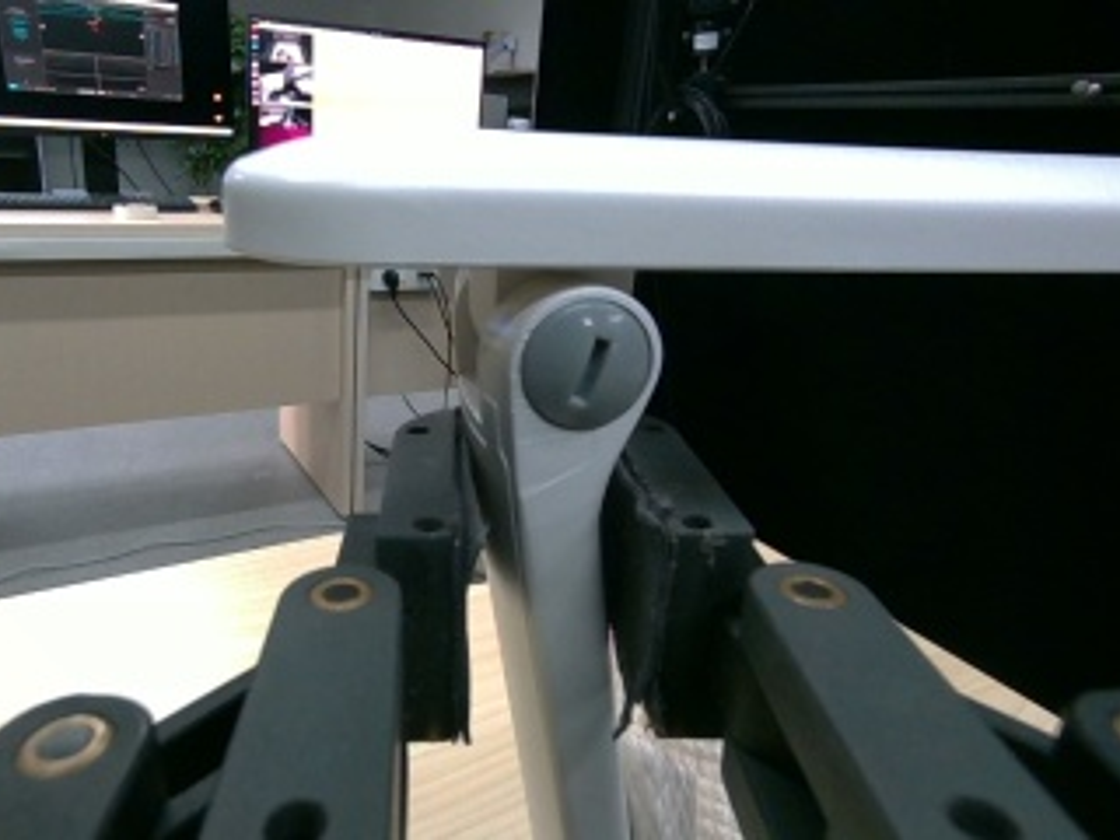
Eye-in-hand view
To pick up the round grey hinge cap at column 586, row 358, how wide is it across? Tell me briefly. I'd estimate 14 millimeters.
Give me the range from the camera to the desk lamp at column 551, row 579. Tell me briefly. I'd say 88 millimeters.
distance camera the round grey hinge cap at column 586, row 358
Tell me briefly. Depth: 77 millimeters.
